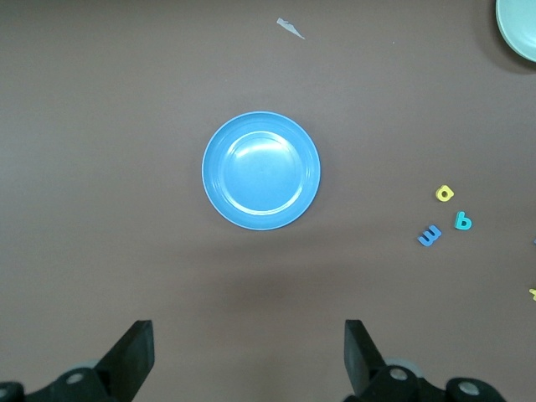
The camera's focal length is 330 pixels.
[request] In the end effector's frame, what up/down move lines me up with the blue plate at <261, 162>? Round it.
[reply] 10 centimeters up.
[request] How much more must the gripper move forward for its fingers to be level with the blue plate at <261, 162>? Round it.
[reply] 40 centimeters.
